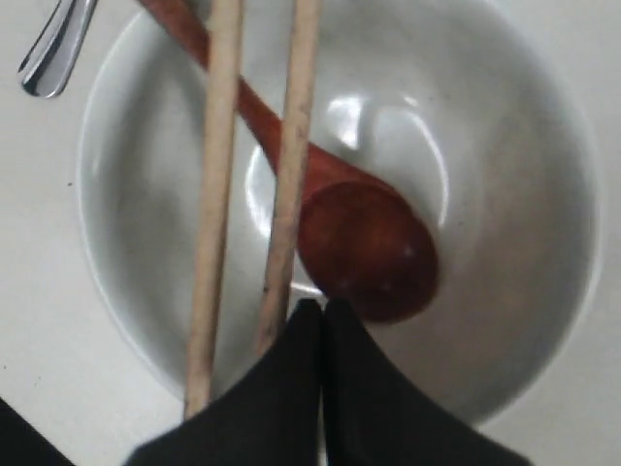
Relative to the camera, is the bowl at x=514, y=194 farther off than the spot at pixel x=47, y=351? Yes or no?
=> No.
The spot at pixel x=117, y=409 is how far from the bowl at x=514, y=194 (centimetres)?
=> 18.0
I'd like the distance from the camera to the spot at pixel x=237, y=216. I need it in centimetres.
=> 17.0
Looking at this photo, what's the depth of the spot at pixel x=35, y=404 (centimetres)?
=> 21.7
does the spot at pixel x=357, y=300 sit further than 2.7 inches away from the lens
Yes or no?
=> Yes.
